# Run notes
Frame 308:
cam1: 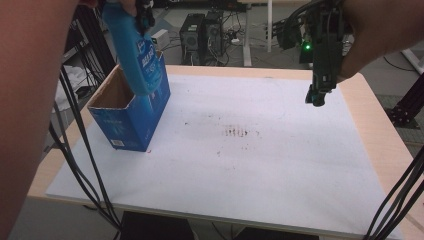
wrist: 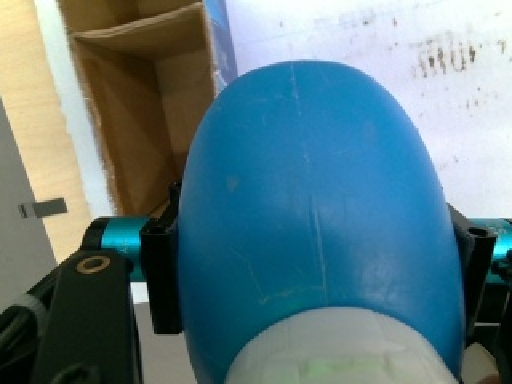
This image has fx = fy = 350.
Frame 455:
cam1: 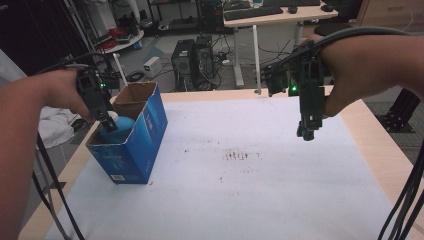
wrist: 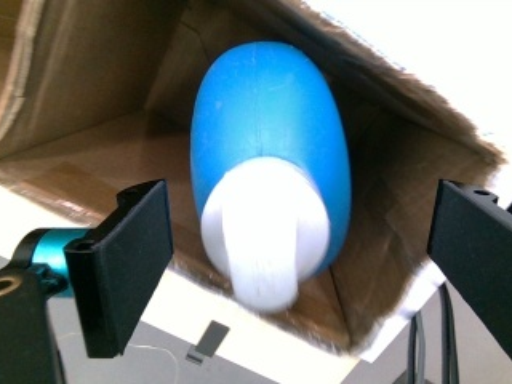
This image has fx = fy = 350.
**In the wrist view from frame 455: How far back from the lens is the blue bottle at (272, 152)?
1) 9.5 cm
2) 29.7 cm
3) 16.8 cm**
1

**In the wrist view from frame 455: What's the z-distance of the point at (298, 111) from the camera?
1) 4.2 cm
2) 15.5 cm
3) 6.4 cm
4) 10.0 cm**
4

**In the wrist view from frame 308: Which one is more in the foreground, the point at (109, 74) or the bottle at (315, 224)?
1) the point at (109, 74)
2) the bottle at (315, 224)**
2

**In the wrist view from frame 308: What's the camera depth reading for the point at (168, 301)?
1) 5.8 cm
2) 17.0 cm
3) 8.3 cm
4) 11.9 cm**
3

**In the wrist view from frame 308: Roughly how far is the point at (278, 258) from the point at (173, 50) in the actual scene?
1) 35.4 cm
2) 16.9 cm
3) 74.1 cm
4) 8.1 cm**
1

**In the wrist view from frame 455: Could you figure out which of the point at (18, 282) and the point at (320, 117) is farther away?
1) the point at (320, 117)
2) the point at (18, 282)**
1

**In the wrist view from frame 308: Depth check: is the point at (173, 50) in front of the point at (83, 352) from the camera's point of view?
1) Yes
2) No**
2

